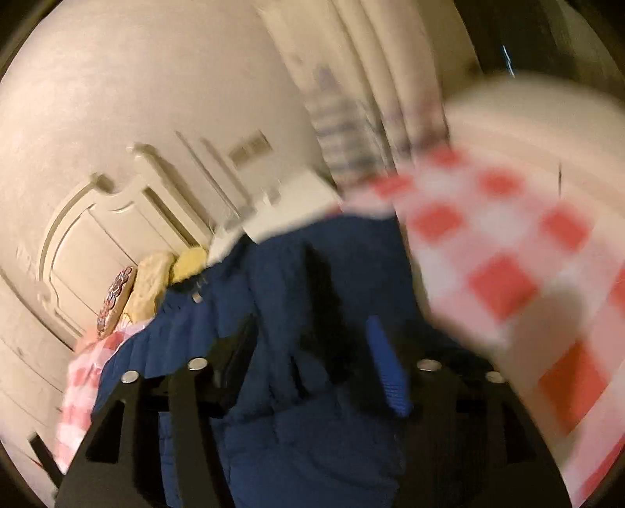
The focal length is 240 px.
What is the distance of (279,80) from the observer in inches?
30.09

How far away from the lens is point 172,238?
97.3 centimetres

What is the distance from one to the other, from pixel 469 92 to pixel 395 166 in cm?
28.2

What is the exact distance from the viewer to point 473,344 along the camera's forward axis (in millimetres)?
144

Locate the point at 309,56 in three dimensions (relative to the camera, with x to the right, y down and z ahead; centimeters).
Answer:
(-1.2, -57.3, 50.8)

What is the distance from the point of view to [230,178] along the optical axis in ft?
3.100

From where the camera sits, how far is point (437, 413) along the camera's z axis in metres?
0.051

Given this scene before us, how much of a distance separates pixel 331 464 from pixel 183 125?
107.8cm

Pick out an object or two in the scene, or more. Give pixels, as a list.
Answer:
- jacket (281, 352)

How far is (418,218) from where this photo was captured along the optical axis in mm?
265

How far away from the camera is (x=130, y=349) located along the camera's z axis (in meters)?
0.266

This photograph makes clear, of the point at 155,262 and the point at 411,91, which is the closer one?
the point at 411,91

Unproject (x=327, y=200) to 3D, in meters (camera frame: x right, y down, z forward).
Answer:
(0.042, -0.175, 0.718)

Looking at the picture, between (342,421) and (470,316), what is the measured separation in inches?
4.94

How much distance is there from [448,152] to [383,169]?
14.00 inches

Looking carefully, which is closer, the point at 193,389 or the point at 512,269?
the point at 193,389

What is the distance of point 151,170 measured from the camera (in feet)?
2.514

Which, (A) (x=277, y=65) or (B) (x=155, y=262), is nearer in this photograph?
(A) (x=277, y=65)
